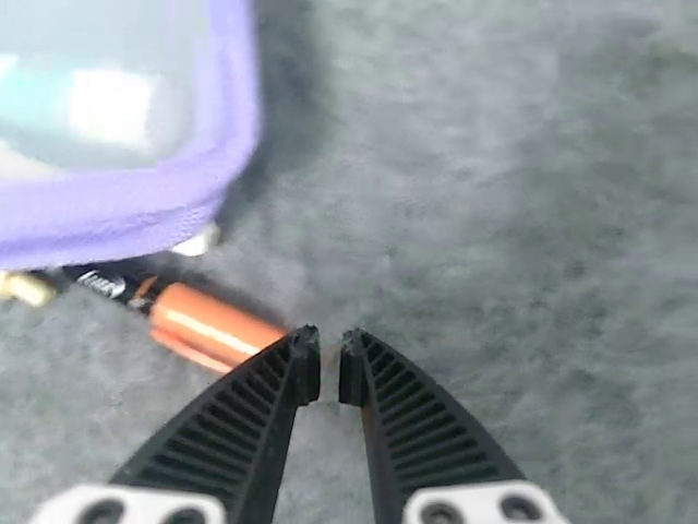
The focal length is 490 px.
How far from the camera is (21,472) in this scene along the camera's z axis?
0.452ft

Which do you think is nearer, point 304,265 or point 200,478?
point 200,478

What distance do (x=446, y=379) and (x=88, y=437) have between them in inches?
3.97

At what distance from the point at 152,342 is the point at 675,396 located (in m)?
0.14

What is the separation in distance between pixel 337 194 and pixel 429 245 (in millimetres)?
30

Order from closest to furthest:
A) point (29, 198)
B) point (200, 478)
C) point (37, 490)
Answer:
point (200, 478)
point (29, 198)
point (37, 490)

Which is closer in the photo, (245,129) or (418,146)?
(245,129)

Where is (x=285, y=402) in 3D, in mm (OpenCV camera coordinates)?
(-16, 30, 107)

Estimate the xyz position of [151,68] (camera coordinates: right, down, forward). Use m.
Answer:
(-0.063, -0.059, 0.150)

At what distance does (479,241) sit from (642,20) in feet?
0.26

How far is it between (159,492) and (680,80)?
16.2 centimetres

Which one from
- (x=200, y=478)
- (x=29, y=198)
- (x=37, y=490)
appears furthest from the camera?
(x=37, y=490)

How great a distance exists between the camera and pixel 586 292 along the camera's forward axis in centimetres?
13.4

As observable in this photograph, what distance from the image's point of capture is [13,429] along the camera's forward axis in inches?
5.49

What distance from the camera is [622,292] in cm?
13.3

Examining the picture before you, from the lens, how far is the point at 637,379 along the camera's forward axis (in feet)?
0.43

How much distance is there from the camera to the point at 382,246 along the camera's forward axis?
139 mm

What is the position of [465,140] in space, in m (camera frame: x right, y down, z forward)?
(0.030, -0.035, 0.141)

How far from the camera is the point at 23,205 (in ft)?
0.35

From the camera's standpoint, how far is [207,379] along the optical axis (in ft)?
0.45

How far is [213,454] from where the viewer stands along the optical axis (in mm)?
85

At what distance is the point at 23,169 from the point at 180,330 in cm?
7.1

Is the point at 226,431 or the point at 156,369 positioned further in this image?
the point at 156,369
